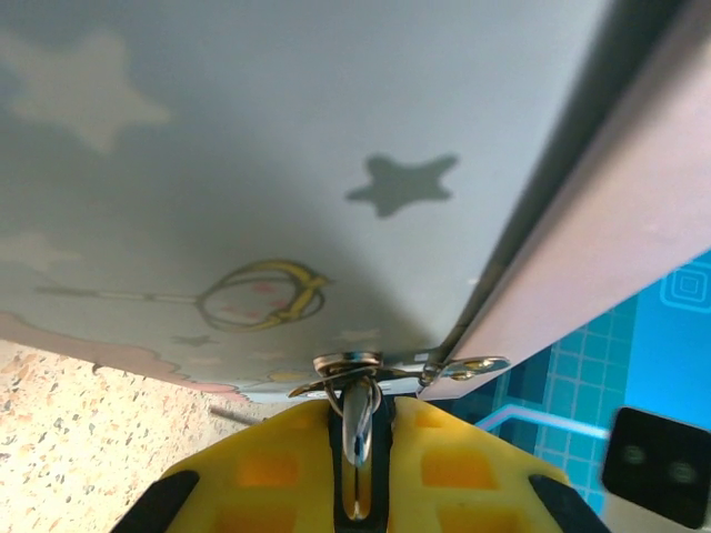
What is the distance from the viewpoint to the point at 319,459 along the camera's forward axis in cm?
6.6

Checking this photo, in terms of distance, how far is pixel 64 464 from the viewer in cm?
12.4

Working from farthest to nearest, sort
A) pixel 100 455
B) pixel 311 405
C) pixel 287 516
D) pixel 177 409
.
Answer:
pixel 177 409
pixel 100 455
pixel 311 405
pixel 287 516

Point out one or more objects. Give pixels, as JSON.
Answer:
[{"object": "hasp", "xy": [350, 363]}]

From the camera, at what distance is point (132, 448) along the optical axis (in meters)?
0.156

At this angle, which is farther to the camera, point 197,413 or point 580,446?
point 580,446

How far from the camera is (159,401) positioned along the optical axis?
167 millimetres

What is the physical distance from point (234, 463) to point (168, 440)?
136 mm

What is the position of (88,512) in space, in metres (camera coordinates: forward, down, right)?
(0.139, 0.080, -0.087)

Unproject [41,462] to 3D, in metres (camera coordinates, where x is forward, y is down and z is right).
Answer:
(0.116, 0.053, -0.085)

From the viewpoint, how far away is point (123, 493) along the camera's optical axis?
0.156 m

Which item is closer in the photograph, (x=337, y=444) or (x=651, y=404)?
(x=337, y=444)

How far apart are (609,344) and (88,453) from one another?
2.286 ft

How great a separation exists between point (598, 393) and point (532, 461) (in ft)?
2.230

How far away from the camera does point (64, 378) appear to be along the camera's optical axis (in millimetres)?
118

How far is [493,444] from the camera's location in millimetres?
70

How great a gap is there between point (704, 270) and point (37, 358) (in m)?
0.816

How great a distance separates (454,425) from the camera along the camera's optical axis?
7.7 cm
